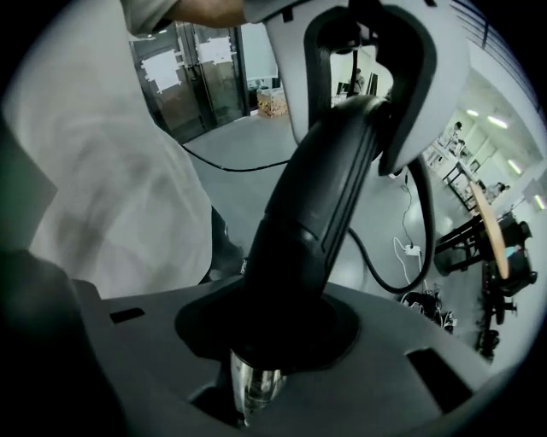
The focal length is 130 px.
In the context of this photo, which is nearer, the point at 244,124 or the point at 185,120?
the point at 185,120

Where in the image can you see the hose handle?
(329, 196)

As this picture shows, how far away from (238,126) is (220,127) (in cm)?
34.4

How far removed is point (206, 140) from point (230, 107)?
30.79 inches

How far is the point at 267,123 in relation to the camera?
2.214 metres

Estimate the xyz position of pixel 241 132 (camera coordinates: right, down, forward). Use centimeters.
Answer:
(-49.4, -141.8, 203.0)

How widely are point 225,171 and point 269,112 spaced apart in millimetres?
1748

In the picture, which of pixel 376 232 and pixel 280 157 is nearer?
pixel 376 232

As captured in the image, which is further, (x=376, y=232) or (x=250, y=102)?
(x=250, y=102)

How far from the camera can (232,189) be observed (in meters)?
1.320

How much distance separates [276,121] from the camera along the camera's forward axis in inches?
89.02

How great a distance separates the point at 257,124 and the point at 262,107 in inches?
17.69

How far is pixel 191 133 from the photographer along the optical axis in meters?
1.830

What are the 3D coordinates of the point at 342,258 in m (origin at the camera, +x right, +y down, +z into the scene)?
(0.579, 0.358, 0.922)

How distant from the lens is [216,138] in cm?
196.5

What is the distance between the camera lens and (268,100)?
198.6cm

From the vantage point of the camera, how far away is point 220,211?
3.873ft

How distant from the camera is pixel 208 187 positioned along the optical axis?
53.25 inches

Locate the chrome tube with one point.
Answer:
(255, 389)
